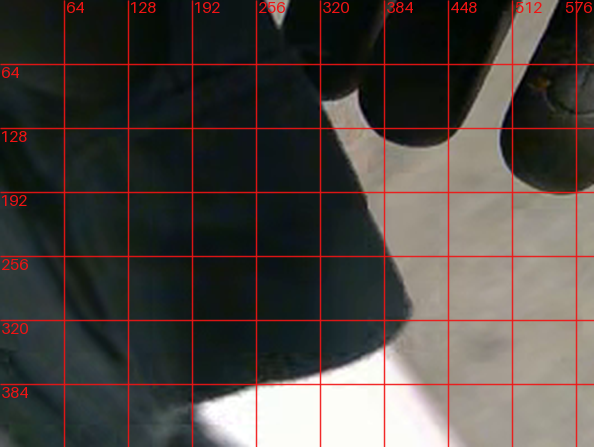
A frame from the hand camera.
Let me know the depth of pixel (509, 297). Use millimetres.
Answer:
739
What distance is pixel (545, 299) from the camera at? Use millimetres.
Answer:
725
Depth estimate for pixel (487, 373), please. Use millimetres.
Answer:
753
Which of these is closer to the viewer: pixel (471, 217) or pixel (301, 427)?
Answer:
pixel (301, 427)
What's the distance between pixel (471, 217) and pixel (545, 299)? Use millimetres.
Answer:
90
